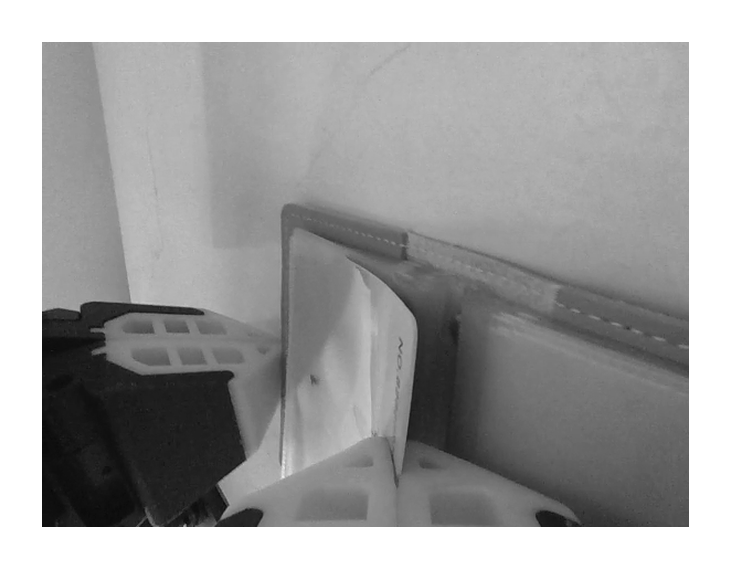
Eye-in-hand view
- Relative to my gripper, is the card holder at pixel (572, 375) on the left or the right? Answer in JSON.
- {"value": "right"}
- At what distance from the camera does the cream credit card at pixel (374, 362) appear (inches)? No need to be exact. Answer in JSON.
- {"value_in": 4}
